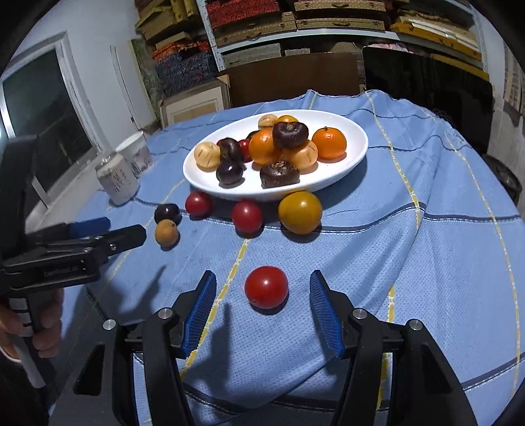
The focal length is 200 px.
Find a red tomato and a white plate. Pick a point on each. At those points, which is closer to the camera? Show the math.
Red tomato: at (266, 287), depth: about 12.5 cm
White plate: at (356, 144), depth: about 23.1 cm
Comparison: 12.5 < 23.1
Closer to the camera: red tomato
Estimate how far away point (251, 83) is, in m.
1.07
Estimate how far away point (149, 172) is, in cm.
37.1
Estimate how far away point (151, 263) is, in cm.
19.5
